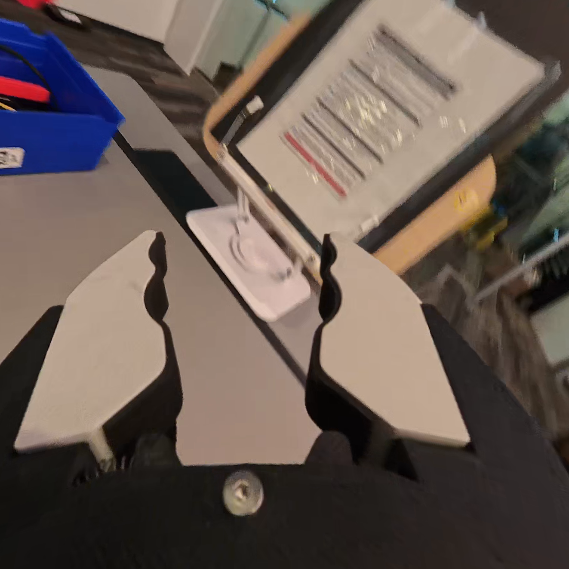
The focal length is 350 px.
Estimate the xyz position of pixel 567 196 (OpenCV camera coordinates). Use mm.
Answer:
(3687, -1194, 4939)

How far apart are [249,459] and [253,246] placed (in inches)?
13.16

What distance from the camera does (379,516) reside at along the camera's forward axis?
5.3 cm

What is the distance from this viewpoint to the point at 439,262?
3.878 meters

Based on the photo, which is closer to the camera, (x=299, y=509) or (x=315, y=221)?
(x=299, y=509)

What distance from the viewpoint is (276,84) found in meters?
0.449

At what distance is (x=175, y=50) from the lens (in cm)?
300.6

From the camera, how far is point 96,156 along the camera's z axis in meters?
0.463

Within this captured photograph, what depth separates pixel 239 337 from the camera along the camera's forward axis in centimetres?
47.9

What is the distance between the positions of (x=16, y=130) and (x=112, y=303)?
40.4cm

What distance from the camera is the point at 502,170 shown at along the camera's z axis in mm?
5177

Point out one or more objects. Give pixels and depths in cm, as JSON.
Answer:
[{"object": "white printed sheet", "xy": [371, 125], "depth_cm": 42.0}, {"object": "small white square sticker", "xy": [1, 157], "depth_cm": 36.2}]

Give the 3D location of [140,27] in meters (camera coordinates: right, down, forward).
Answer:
(-1.290, -2.298, 2.767)

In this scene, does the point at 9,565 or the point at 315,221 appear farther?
the point at 315,221

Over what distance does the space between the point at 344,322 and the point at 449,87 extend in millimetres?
414

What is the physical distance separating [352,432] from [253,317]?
452 mm

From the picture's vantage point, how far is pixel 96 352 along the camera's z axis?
2.94 inches
